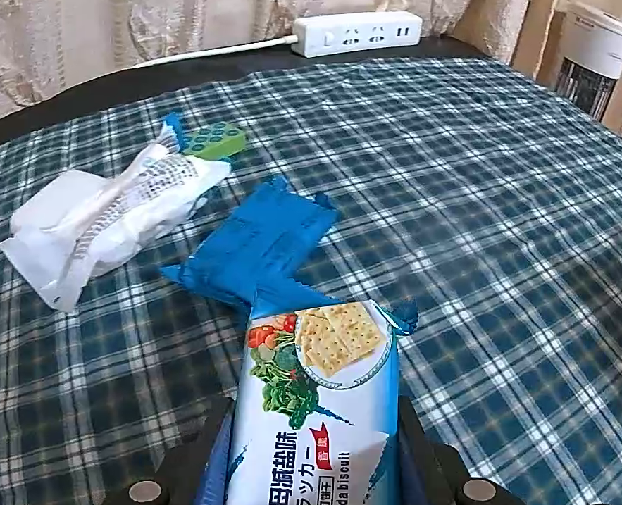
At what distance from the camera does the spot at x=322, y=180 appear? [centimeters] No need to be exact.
29 cm
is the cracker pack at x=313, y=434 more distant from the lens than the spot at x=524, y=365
No
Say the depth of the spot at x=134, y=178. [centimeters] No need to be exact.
22 cm
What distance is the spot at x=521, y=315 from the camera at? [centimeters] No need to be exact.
21 cm
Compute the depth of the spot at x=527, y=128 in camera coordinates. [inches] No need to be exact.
15 in
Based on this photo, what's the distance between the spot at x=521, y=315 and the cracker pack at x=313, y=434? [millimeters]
162 mm
